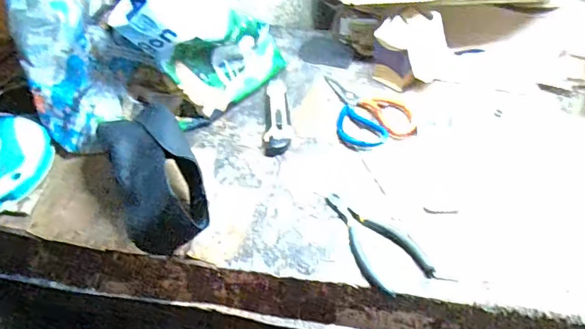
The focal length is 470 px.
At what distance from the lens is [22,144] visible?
0.631 metres

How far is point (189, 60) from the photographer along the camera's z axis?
672 mm

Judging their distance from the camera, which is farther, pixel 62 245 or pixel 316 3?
pixel 316 3

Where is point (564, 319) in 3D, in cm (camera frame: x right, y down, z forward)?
(26.5, 15.1, 46.2)

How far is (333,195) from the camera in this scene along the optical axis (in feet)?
1.936

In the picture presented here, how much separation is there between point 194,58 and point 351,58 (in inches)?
10.72

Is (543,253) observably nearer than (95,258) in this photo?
Yes

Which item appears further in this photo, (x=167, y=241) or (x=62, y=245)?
(x=62, y=245)

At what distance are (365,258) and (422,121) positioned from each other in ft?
0.781

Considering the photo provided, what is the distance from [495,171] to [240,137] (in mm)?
347

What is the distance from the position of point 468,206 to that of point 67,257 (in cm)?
50.8

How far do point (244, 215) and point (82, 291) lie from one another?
0.773 feet

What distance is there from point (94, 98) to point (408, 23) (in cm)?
46.0

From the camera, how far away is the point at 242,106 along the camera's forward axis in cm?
72.4

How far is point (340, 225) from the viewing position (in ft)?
1.837

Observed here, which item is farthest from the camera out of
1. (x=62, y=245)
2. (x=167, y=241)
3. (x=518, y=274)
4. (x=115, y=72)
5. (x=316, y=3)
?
(x=316, y=3)

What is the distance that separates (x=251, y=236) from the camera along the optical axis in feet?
1.844

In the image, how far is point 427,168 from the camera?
607 millimetres

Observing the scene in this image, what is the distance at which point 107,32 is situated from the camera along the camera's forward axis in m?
0.666

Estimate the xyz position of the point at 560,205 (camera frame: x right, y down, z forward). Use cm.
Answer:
(31.1, 4.8, 55.0)

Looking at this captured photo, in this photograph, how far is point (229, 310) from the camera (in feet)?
1.822

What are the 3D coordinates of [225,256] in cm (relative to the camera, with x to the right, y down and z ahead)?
(-7.8, 10.6, 54.7)

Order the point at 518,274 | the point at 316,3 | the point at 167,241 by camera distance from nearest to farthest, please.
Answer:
the point at 518,274 < the point at 167,241 < the point at 316,3
